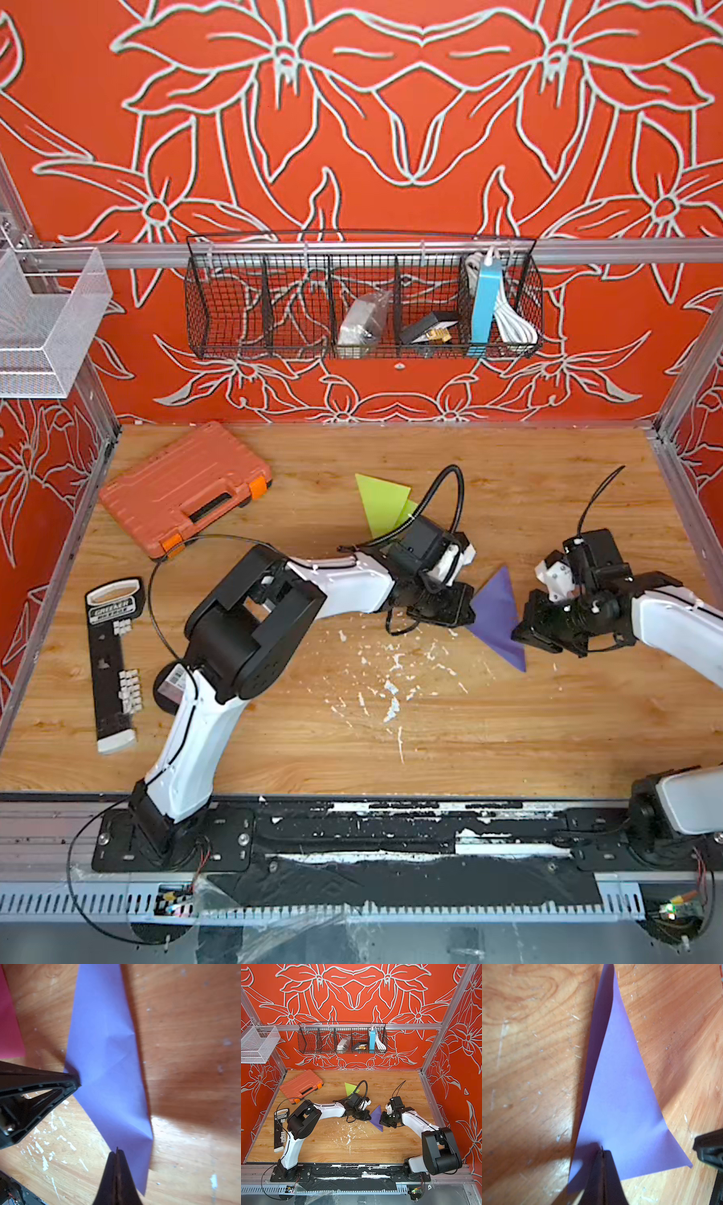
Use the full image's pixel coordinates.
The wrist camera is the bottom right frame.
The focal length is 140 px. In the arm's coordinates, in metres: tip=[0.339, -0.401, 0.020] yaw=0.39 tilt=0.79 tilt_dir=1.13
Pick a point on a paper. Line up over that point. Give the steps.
Paper: at (621, 1089)
Spot straight below the gripper: (601, 1157)
Offset right in the image ≈ 0.017 m
Offset up in the image ≈ 0.045 m
Image right, in the arm's axes = (cos(yaw), sin(yaw)) = (cos(0.39), sin(0.39)) = (0.925, 0.380)
Image up, in the arm's axes = (-sin(yaw), cos(yaw)) = (-0.380, 0.925)
Move = offset right · image right + offset up · image up = 0.017 · (0.925, 0.380) + 0.045 · (-0.380, 0.925) = (-0.001, 0.048) m
Target = tip + move = (0.339, -0.401) + (-0.001, 0.048) = (0.338, -0.353) m
Length of the move = √((-0.001)² + 0.048²) = 0.048 m
Lined up before moving (within 0.02 m)? 0.048 ≥ 0.02, so no
